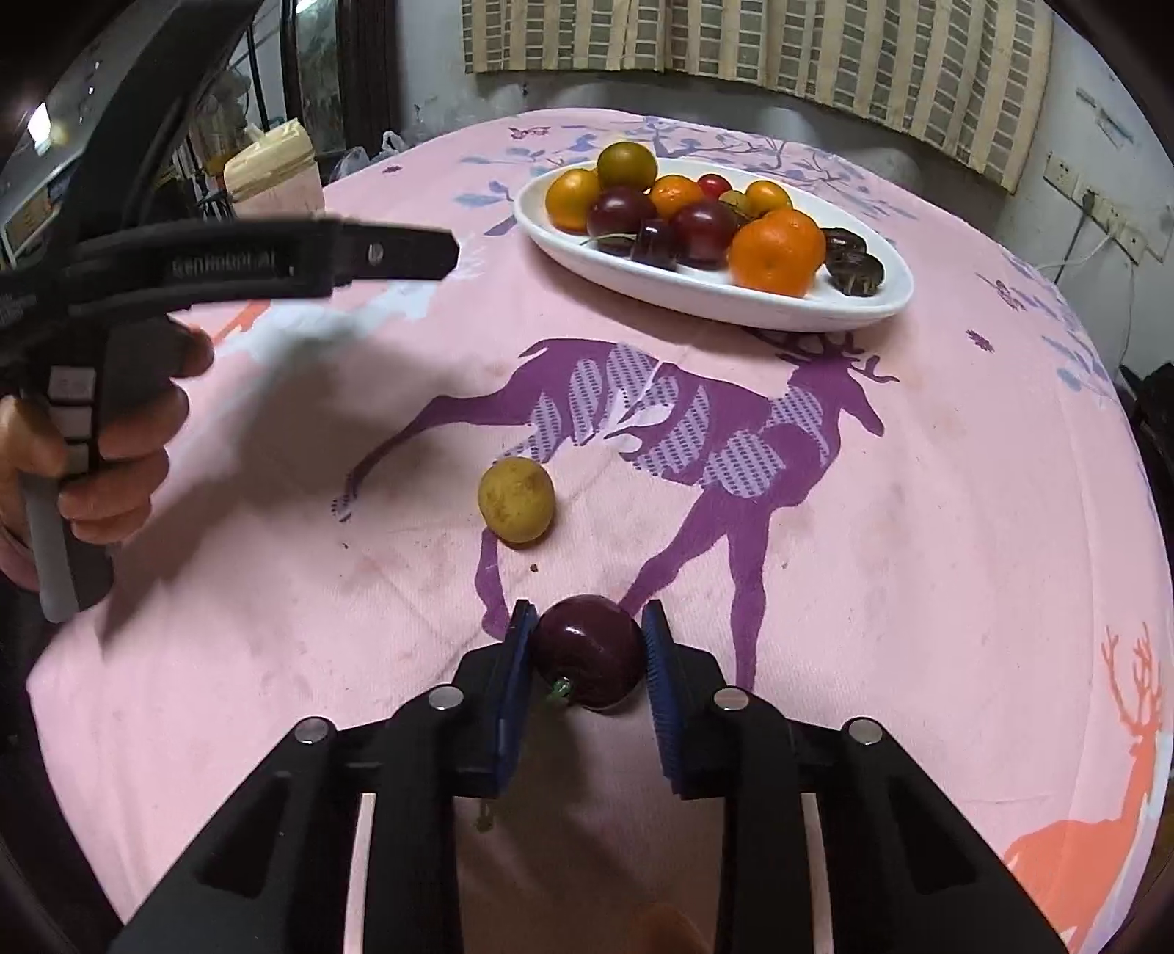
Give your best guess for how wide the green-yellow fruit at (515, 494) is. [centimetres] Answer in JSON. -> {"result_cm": 2.3}
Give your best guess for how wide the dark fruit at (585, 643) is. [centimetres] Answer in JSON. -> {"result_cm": 2.9}
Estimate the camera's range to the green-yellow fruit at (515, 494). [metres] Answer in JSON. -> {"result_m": 0.129}
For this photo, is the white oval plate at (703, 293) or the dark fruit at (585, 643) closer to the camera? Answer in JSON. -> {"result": "dark fruit"}
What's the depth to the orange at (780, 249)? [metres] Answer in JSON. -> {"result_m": 0.177}
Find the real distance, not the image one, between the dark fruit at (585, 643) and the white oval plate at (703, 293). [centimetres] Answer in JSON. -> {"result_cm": 14.2}
